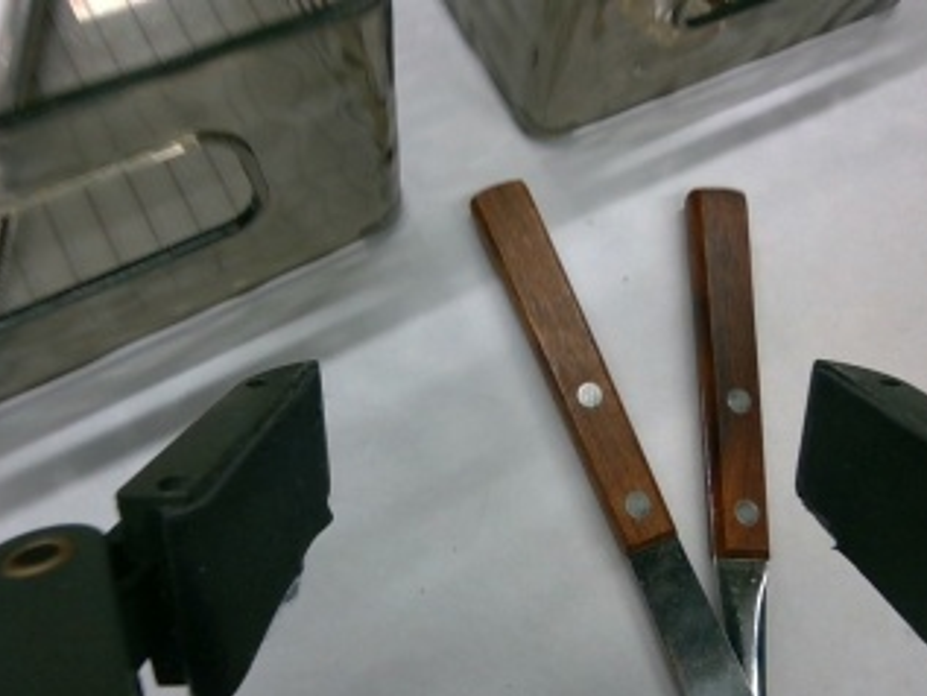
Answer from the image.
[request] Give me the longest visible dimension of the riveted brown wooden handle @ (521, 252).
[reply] approx. 95 mm
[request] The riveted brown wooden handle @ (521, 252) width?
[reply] approx. 13 mm
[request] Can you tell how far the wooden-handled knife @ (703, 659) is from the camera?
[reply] approx. 138 mm
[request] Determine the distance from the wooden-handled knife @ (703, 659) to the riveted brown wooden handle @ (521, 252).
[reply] approx. 103 mm
